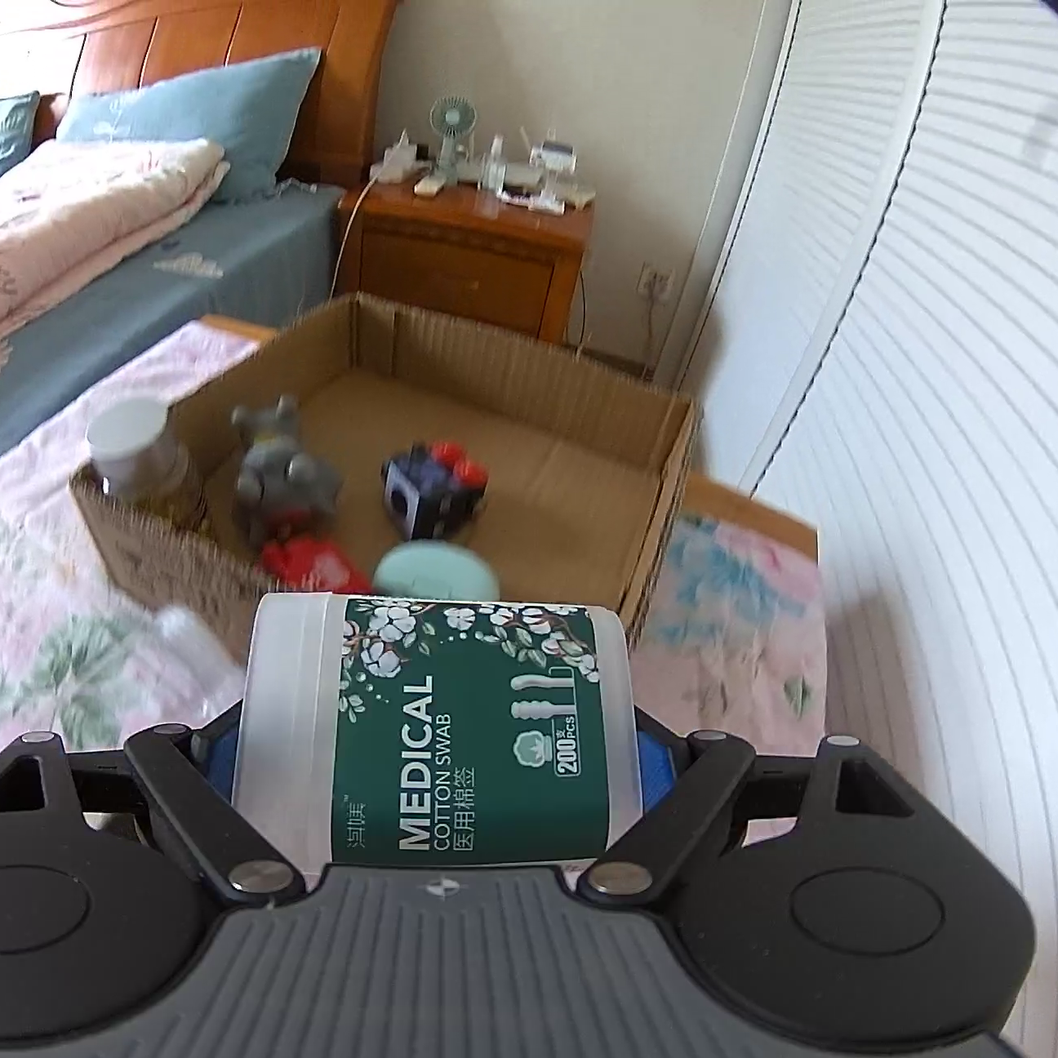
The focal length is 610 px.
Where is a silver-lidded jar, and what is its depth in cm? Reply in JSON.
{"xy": [143, 466], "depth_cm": 23.2}
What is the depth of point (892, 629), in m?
0.385
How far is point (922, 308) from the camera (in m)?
0.385
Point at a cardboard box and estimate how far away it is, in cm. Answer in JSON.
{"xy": [583, 451], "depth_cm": 39.8}
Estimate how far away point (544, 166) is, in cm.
101.2
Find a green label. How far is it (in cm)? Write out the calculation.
Pixel: (469, 731)
Edge pixels: (337, 731), (603, 735)
Apparent size = √((603 - 337)² + (735 - 731)²) = 266 px
Real size ≈ 4.8 cm
Distance = focal length × real size / apparent size = 610 × 4.8 / 266 = 11.0 cm
